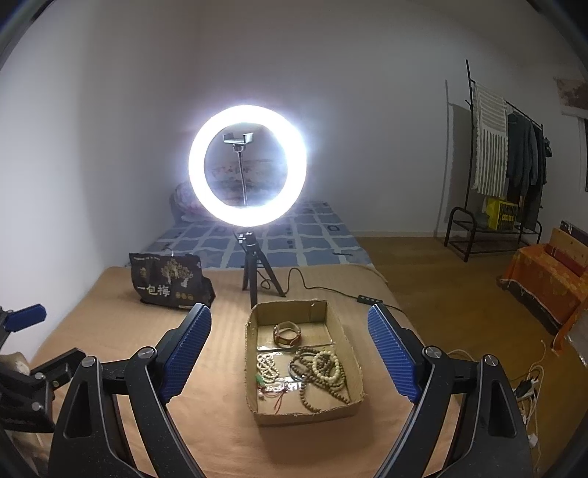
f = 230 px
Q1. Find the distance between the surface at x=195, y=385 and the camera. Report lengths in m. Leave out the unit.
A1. 0.322

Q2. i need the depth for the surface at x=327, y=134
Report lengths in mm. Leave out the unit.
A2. 1526

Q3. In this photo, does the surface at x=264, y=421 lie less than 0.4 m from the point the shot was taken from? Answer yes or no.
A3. yes

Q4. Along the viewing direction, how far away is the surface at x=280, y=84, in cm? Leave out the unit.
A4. 135.9

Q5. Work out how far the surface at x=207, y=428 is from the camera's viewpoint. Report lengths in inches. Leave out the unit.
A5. 9.7

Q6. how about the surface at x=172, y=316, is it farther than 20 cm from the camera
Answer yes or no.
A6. yes

